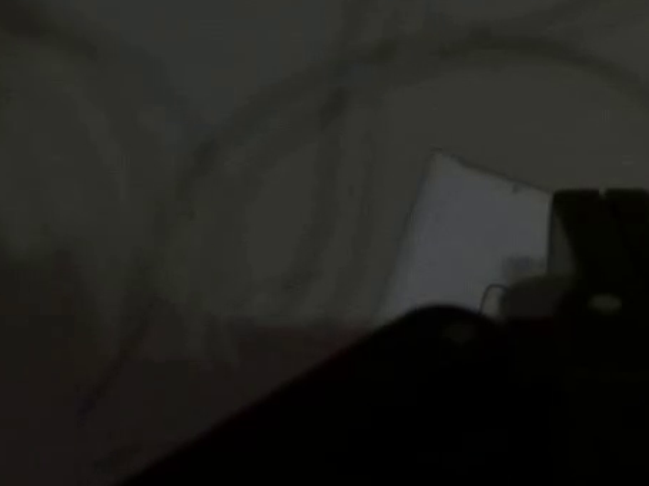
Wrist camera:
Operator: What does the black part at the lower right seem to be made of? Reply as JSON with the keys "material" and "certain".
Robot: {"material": "possibly hard plastic or metal", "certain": false}
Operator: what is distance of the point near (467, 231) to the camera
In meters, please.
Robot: 0.259 metres
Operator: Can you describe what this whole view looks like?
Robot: It is a very dark, blurry view with black, hard-edged shapes filling the lower right, probably part of the gripper. A paler, four-sided patch stands out beside them. The rest is a dim grey background with faint curved streaks and a slightly reddish area at the lower left.
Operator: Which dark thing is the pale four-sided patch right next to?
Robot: The black gripper-like part
